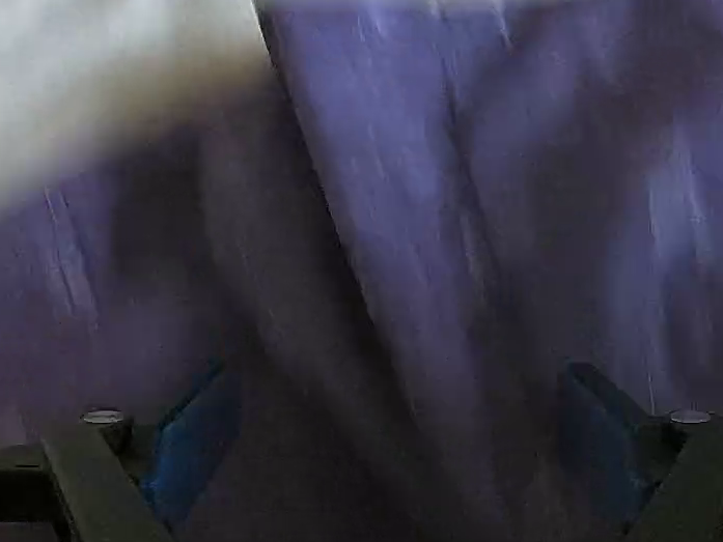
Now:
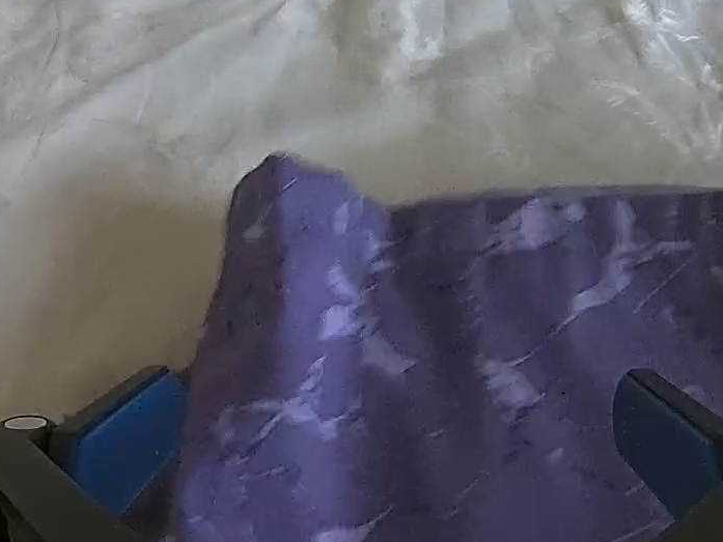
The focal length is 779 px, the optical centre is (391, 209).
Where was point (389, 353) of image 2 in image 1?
moved
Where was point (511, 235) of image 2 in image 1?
moved
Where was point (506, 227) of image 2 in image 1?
moved
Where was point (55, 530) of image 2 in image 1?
on the gripper
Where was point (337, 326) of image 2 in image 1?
moved
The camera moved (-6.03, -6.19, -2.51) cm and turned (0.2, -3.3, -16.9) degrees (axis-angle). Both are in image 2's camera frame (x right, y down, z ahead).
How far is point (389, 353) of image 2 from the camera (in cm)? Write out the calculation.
Same point in image 1: it moved, so can't triangulate
Depth ≈ 24.8 cm
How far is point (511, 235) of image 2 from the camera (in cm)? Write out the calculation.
Same point in image 1: it moved, so can't triangulate
Depth ≈ 27.8 cm
